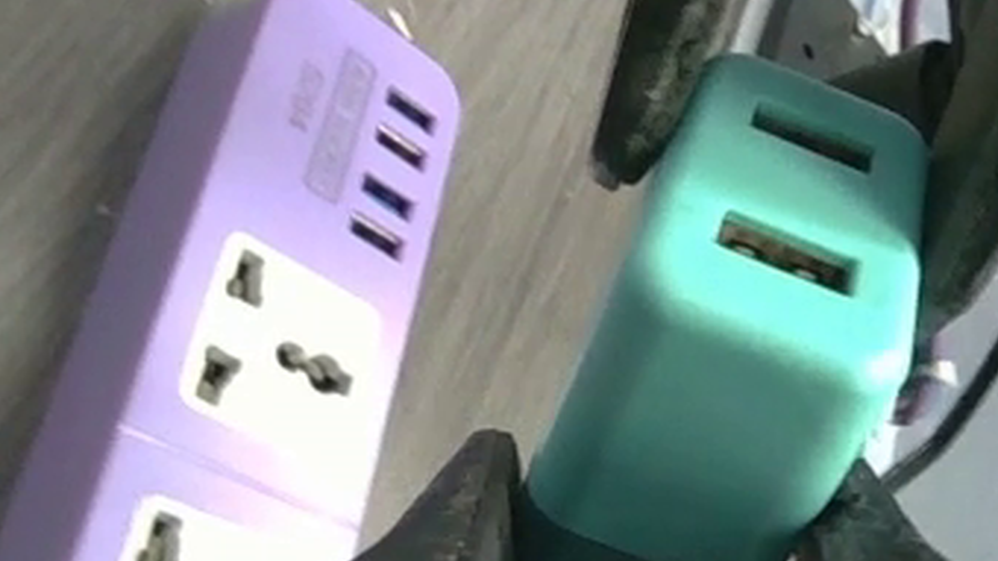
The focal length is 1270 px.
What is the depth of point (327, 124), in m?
0.246
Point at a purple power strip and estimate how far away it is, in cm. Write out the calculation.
Location: (303, 139)
Edges: (92, 296), (387, 412)
Span in the image = √((387 - 92)² + (412 - 296)²) = 317 px
True span ≈ 5.6 cm
Distance = focal length · true span / span in the image = 1270 · 5.6 / 317 = 22.4 cm
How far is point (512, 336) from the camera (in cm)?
31.7
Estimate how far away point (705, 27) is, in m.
0.109
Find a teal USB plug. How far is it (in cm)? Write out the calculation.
Location: (747, 359)
Edges: (606, 303), (882, 418)
Span in the image = √((882 - 606)² + (418 - 303)²) = 299 px
True span ≈ 2.4 cm
Distance = focal length · true span / span in the image = 1270 · 2.4 / 299 = 10.2 cm
